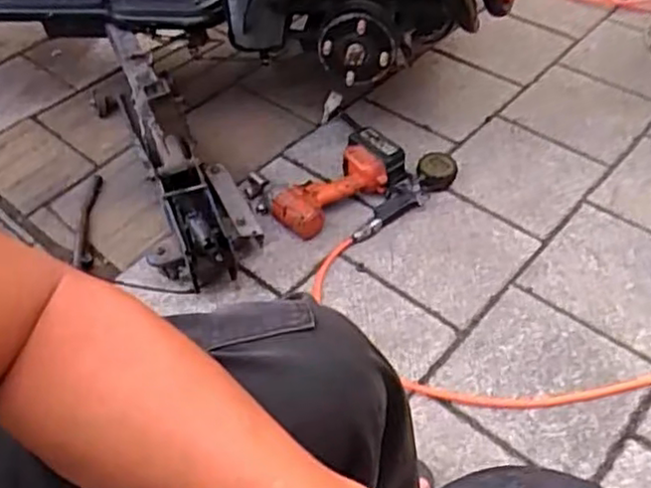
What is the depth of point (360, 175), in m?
1.123
